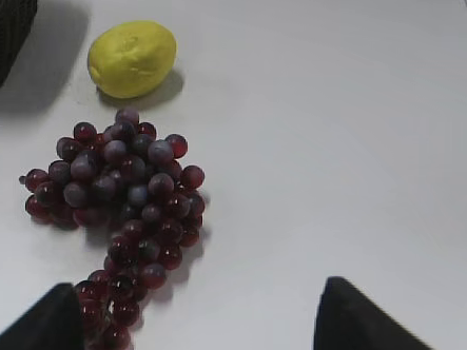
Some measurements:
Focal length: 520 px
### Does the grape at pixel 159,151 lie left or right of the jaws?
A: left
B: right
A: left

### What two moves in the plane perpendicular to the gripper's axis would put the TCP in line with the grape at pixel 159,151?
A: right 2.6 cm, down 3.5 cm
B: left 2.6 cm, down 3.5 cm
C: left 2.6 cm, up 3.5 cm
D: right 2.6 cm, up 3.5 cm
B: left 2.6 cm, down 3.5 cm

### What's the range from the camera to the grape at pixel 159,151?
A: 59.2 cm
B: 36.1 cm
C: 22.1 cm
B: 36.1 cm

